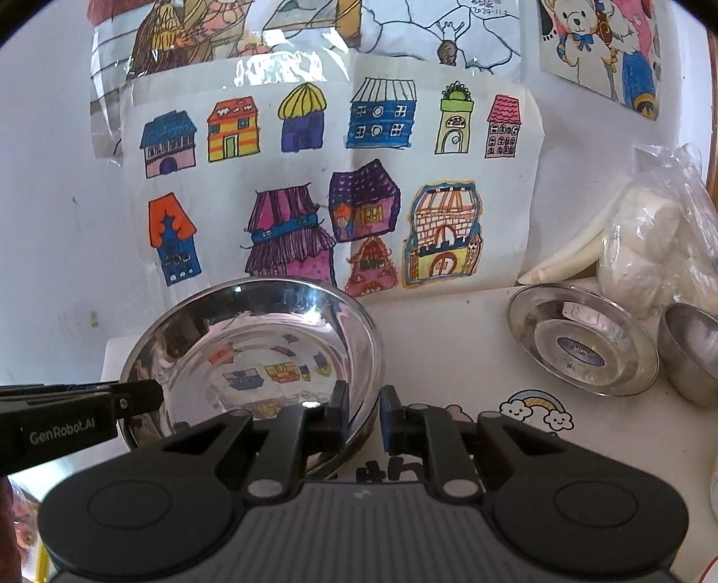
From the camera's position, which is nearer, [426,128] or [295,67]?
[295,67]

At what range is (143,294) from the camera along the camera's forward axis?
0.855 ft

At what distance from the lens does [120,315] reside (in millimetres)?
264

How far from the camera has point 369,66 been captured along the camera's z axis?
20.4 cm

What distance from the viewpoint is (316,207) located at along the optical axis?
262 mm

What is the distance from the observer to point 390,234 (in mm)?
289

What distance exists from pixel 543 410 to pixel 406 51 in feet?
0.965

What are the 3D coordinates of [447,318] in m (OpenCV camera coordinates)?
(0.077, 0.006, 0.296)

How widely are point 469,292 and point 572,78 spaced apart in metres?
0.267

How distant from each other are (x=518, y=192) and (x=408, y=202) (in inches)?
4.72

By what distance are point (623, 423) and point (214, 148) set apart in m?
0.378

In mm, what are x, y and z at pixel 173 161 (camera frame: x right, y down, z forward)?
(-147, -116, 208)

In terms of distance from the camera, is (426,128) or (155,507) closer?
(155,507)

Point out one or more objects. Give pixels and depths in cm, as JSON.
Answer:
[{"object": "bench", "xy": [448, 340], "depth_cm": 27.3}, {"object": "plate", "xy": [583, 345], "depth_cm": 26.1}]

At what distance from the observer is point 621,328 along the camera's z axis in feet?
0.859

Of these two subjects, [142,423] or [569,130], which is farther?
[569,130]

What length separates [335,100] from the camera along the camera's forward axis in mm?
213

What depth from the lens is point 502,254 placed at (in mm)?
322
